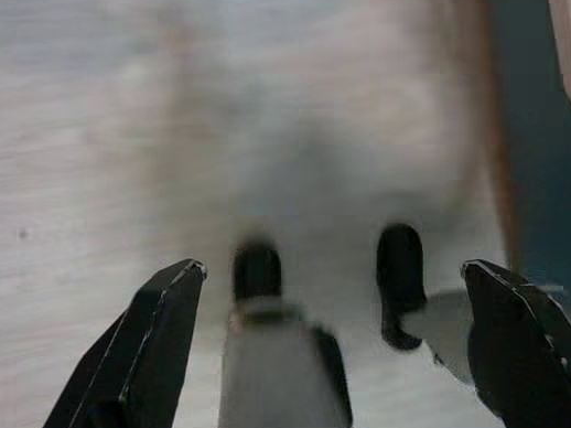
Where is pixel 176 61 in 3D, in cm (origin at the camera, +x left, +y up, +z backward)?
(14.7, 20.7, -60.4)

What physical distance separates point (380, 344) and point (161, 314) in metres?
0.621

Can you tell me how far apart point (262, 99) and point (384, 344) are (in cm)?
39.3

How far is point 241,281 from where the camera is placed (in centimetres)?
58.7

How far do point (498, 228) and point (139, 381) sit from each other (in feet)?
2.222

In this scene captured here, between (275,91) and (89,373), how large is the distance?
1.891ft

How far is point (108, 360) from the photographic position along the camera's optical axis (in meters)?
0.076

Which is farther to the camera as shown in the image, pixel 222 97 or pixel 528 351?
pixel 222 97

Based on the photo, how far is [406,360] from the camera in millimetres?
660

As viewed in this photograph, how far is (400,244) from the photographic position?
0.606 metres

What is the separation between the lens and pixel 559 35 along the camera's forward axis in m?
0.396

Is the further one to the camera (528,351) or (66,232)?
(66,232)

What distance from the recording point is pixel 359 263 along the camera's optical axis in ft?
2.143

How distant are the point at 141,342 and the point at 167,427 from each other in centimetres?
2.0

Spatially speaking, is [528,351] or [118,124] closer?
[528,351]

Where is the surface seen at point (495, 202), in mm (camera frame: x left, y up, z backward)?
(-312, 17, -657)

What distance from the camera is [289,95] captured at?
0.615 metres

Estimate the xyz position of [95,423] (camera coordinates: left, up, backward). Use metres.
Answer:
(0.028, -0.030, -0.067)

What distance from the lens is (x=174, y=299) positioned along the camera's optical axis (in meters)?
0.095

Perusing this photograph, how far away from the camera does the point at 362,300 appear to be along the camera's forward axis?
2.154 feet

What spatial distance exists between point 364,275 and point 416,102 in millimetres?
260
